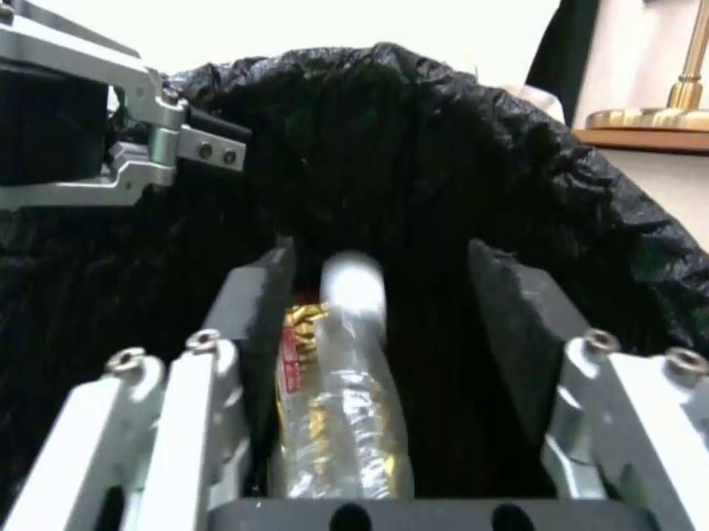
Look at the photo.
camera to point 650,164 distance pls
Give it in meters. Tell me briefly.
Estimated at 0.447 metres.

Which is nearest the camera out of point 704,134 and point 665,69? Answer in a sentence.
Point 704,134 is closest.

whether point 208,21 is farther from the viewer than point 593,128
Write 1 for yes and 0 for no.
0

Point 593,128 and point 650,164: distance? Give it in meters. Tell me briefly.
Estimated: 0.085 metres.

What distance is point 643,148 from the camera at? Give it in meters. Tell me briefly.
0.454 metres or so.

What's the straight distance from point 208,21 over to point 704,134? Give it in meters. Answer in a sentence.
The distance is about 0.568 metres.

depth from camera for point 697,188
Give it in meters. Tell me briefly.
0.408 metres, roughly.

